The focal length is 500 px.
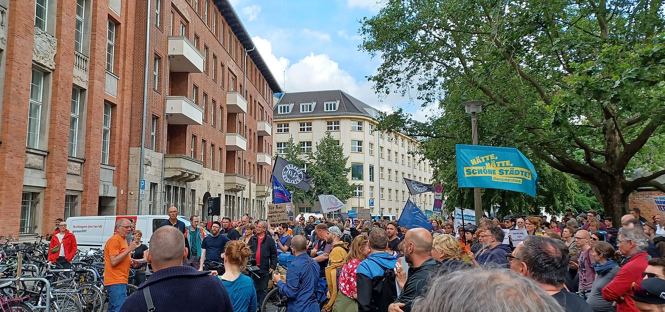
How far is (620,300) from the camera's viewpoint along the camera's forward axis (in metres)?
5.02

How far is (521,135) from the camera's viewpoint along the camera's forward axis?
1747 cm

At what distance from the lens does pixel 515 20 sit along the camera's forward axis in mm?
14461

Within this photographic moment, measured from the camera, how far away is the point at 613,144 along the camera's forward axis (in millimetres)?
17188

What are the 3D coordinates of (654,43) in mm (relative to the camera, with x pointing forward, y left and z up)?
(10234, -6561, 2304)

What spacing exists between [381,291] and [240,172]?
3802 centimetres

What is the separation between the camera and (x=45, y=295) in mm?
7887

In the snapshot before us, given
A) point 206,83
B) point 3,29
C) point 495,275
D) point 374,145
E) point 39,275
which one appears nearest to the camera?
point 495,275

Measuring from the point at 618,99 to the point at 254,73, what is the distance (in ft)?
141

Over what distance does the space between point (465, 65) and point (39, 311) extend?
679 inches

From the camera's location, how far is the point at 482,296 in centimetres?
126

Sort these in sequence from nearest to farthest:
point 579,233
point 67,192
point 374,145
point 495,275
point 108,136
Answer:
point 495,275 → point 579,233 → point 67,192 → point 108,136 → point 374,145

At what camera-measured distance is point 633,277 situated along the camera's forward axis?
5.09m

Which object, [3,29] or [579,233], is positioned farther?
[3,29]

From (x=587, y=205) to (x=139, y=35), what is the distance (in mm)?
48609

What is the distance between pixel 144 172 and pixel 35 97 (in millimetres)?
7290

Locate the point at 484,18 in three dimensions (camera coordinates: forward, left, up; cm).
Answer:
(1945, -590, 532)

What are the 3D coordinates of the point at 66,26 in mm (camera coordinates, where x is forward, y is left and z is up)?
(18641, 9890, 4820)

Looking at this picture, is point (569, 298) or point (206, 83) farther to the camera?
point (206, 83)

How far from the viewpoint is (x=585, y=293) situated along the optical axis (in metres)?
6.77

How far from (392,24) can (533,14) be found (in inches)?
269

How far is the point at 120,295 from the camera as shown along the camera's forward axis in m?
7.61
